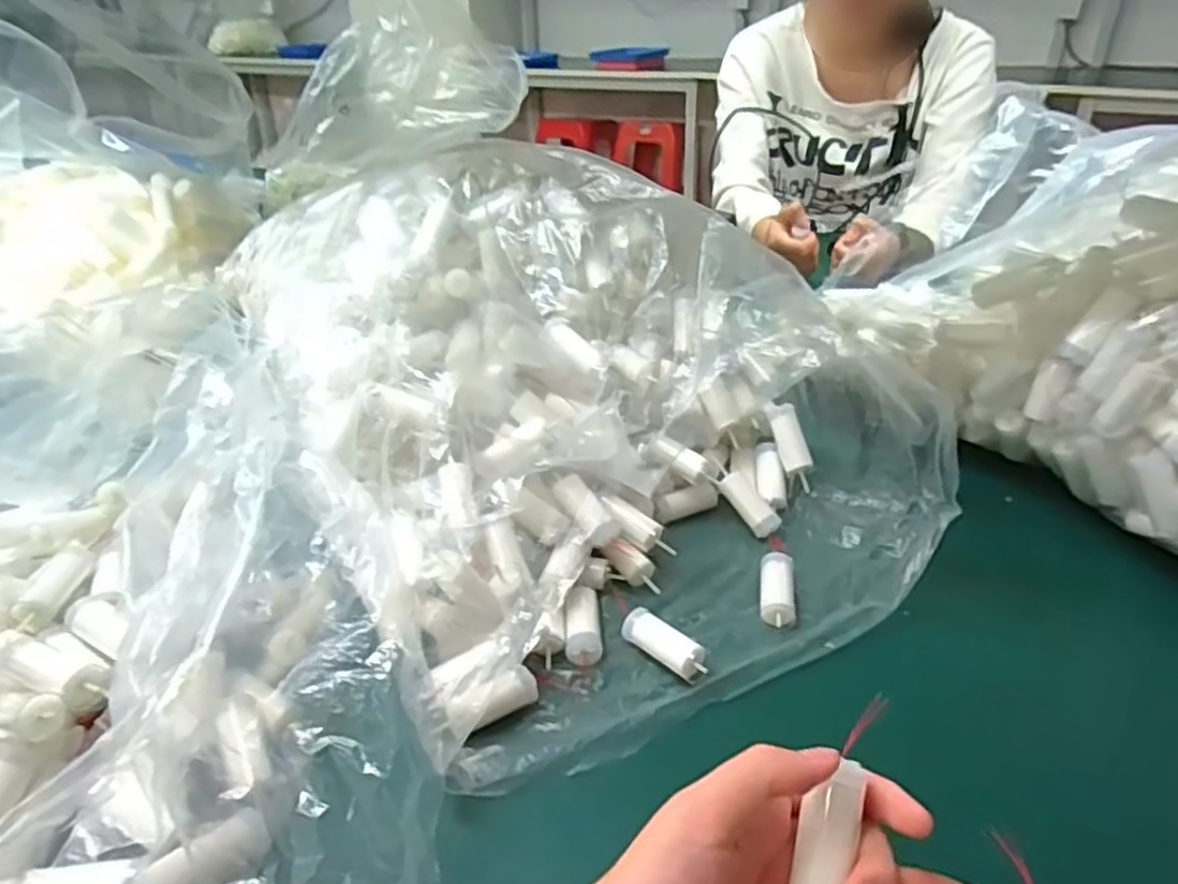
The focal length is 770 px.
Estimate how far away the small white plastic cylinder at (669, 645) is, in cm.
44.3
